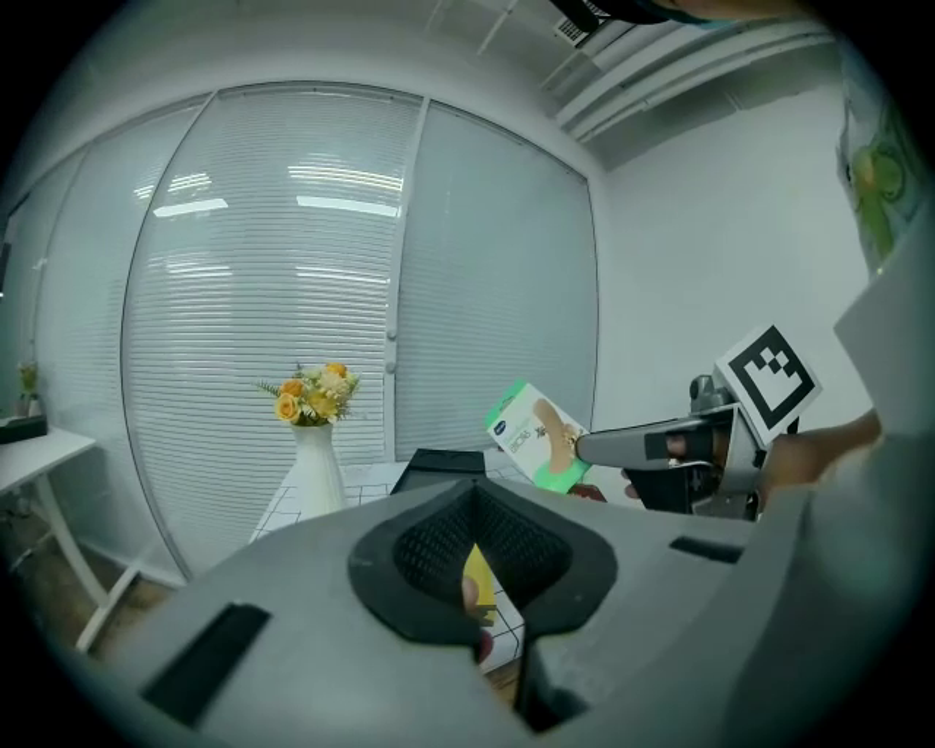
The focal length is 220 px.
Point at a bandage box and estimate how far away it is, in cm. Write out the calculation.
Pixel: (528, 424)
Opposite edges: (499, 404), (582, 476)
Apparent span = √((582 - 499)² + (476 - 404)²) = 110 px
Actual span ≈ 10.8 cm
Depth = focal length · actual span / apparent span = 220 · 10.8 / 110 = 21.6 cm
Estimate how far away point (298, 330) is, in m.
0.58
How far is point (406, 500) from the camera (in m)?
0.08
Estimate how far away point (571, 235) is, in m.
1.03
